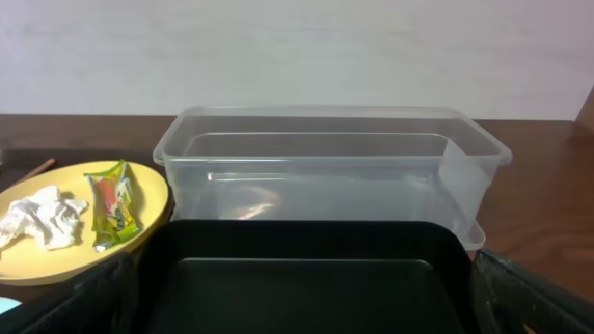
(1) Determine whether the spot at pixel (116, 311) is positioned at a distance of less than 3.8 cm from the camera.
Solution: No.
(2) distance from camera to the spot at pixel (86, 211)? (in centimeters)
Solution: 36.8 cm.
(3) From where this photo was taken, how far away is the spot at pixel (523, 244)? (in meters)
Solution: 0.346 m.
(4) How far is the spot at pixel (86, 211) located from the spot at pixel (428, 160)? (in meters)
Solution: 0.358 m.
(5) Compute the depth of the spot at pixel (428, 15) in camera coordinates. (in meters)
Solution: 0.530 m.
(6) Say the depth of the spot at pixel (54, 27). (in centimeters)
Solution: 53.1 cm.
